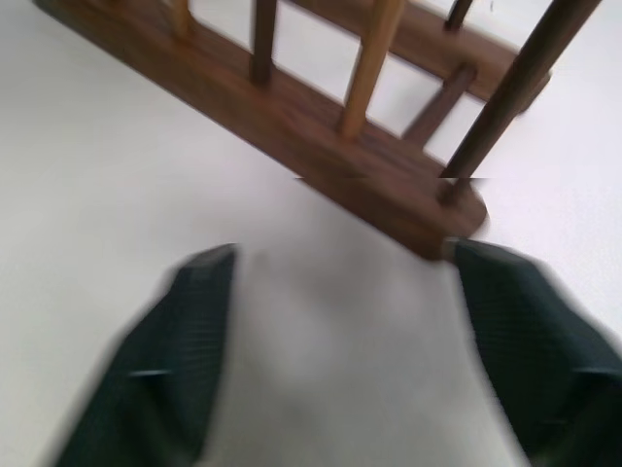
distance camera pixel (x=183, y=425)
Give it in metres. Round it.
About 0.06 metres.
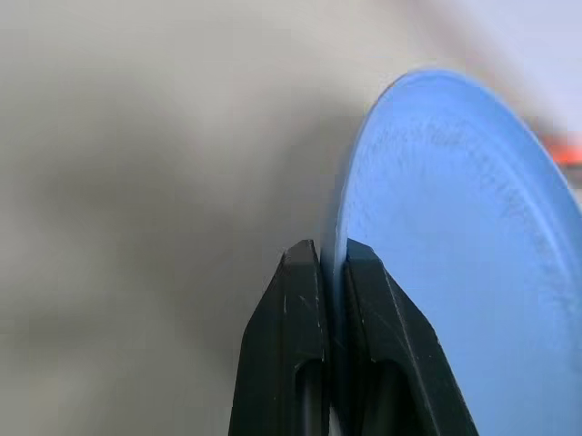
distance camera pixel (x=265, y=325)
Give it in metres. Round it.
About 0.07 metres.
